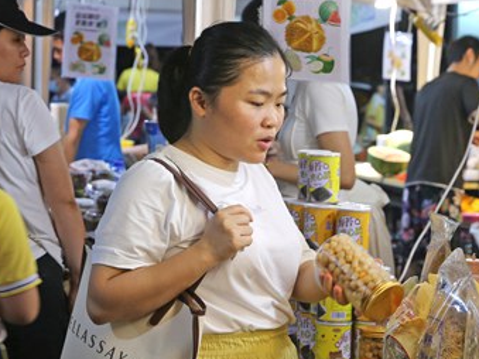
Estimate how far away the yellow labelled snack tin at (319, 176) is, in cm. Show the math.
Opposite edges: (319, 149), (319, 203)
Real size ≈ 15.0 cm
Size in pixels = 203 - 149 = 54 px
Focal length ≈ 1090 px
Distance = focal length × real size / size in pixels = 1090 × 15.0 / 54 = 302.8 cm
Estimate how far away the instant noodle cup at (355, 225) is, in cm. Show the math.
Opposite edges: (364, 204), (364, 247)
Real size ≈ 11.3 cm
Size in pixels = 247 - 204 = 43 px
Distance = focal length × real size / size in pixels = 1090 × 11.3 / 43 = 286.4 cm
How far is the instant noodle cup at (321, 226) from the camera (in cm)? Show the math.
Opposite edges: (314, 203), (314, 249)
Real size ≈ 12.2 cm
Size in pixels = 249 - 203 = 46 px
Distance = focal length × real size / size in pixels = 1090 × 12.2 / 46 = 289.1 cm
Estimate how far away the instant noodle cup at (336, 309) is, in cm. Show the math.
Opposite edges: (314, 309), (353, 312)
Real size ≈ 10.0 cm
Size in pixels = √((353 - 314)² + (312 - 309)²) = 39 px
Distance = focal length × real size / size in pixels = 1090 × 10.0 / 39 = 279.5 cm
